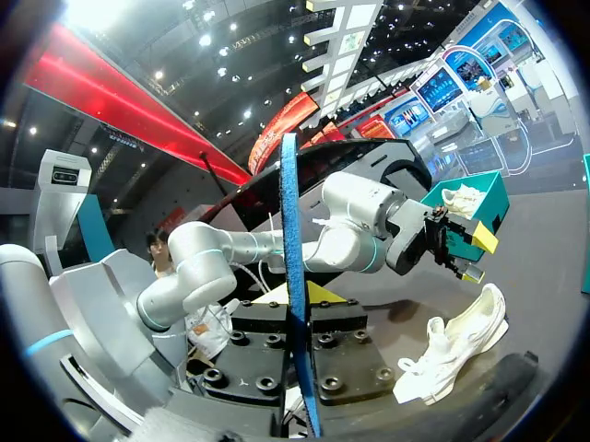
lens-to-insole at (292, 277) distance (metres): 0.089
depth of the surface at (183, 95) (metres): 4.148
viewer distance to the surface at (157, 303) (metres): 0.335
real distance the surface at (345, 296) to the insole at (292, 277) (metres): 0.797
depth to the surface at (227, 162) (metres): 6.329
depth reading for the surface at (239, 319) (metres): 0.075
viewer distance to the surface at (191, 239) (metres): 0.383
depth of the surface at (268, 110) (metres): 6.514
